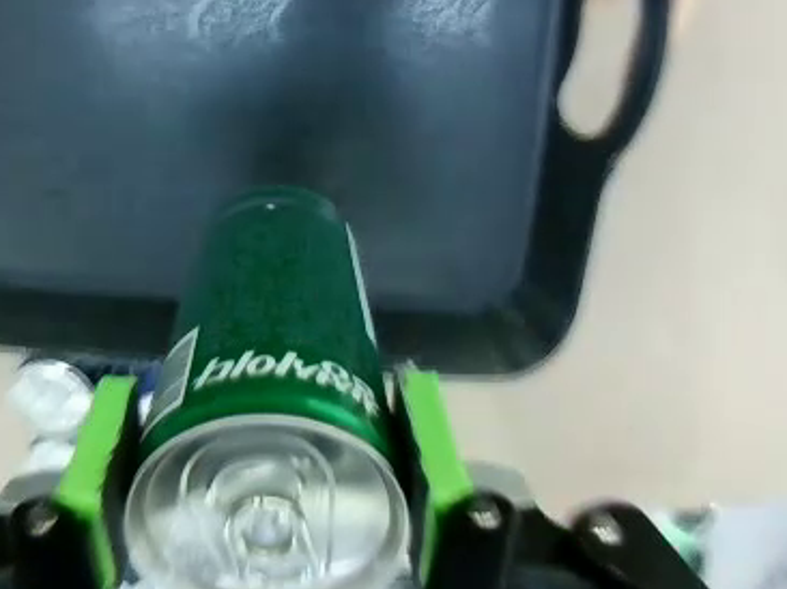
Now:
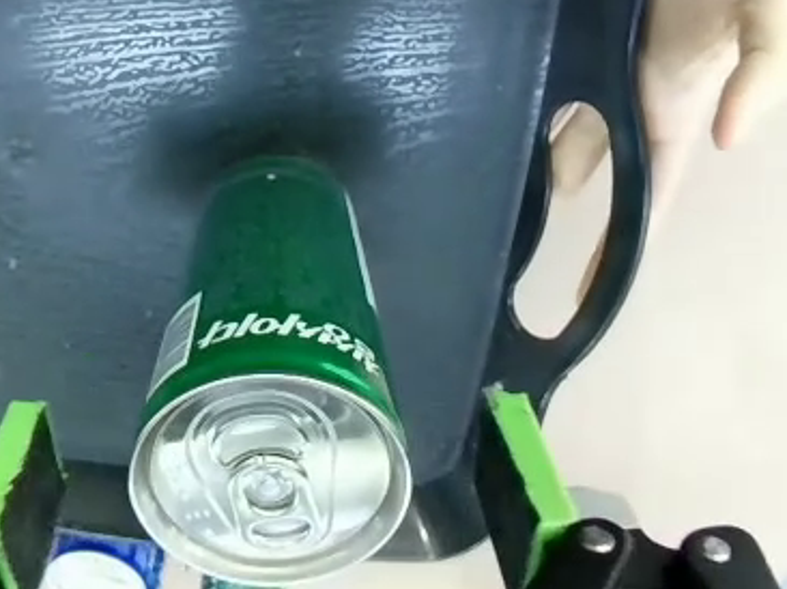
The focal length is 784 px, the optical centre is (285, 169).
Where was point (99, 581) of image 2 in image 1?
hidden
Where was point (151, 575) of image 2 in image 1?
hidden
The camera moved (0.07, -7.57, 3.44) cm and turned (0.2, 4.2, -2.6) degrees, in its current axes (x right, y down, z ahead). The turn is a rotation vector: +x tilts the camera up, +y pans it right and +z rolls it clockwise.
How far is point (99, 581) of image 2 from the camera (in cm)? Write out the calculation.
Same point in image 1: hidden, so can't triangulate
Estimated depth ≈ 35.5 cm
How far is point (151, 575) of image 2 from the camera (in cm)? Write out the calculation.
Same point in image 1: hidden, so can't triangulate
Estimated depth ≈ 36.4 cm
